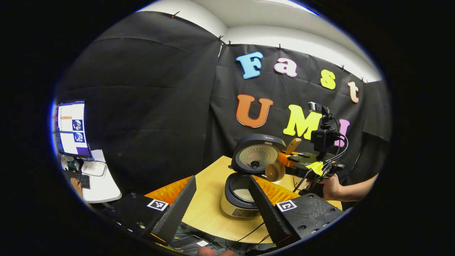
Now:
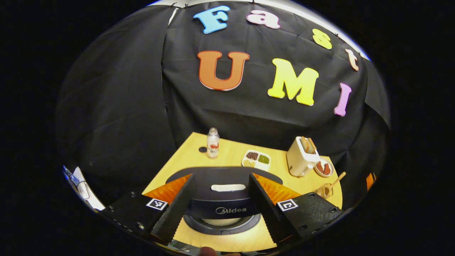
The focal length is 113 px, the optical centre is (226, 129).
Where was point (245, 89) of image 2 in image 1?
[267, 128]
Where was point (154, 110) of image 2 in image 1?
[196, 132]
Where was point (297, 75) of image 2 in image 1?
[305, 117]
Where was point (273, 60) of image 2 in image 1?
[289, 106]
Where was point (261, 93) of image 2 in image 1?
[278, 131]
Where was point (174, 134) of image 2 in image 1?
[205, 155]
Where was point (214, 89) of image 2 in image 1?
[245, 125]
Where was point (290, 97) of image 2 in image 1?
[299, 135]
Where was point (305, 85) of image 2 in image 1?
[311, 125]
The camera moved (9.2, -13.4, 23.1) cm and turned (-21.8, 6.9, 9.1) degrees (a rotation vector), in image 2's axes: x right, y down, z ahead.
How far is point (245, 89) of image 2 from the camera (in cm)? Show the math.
In image 1: (267, 128)
Lens distortion: too large to triangulate
Depth ~ 64.7 cm
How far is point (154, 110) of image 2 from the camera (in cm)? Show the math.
In image 1: (196, 132)
Lens distortion: too large to triangulate
Depth ~ 65.7 cm
